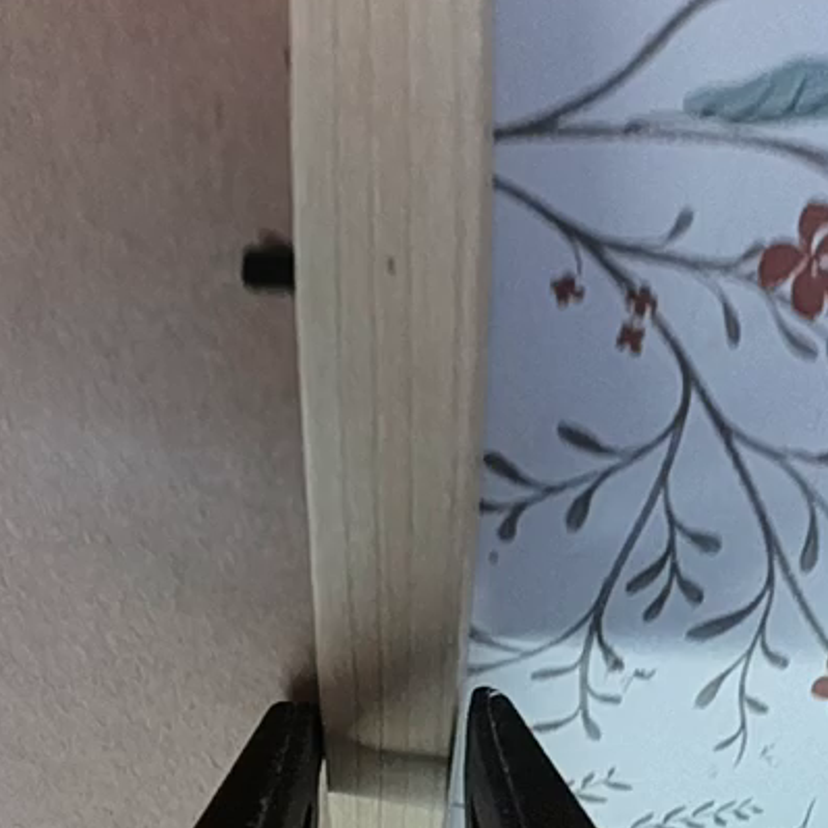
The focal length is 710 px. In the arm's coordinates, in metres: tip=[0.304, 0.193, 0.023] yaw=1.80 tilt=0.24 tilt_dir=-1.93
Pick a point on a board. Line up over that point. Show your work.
Board: pixel (389, 287)
Where the gripper would land: (390, 724)
Error right in the image ~ 0.000 m
Error up in the image ~ 0.064 m
Image right, in the arm's axes = (cos(yaw), sin(yaw)) = (cos(1.80), sin(1.80)) = (-0.227, 0.974)
Image up, in the arm's axes = (-sin(yaw), cos(yaw)) = (-0.974, -0.227)
Move = error right * image right + error up * image up = 0.000 * (-0.227, 0.974) + 0.064 * (-0.974, -0.227) = (-0.062, -0.015) m
New position = tip + move = (0.304, 0.193) + (-0.062, -0.015) = (0.242, 0.178) m
Length of the move = sqrt((-0.062)**2 + (-0.015)**2) = 0.064 m
Lined up before moving (within 0.02 m)? 0.064 >= 0.02, so no
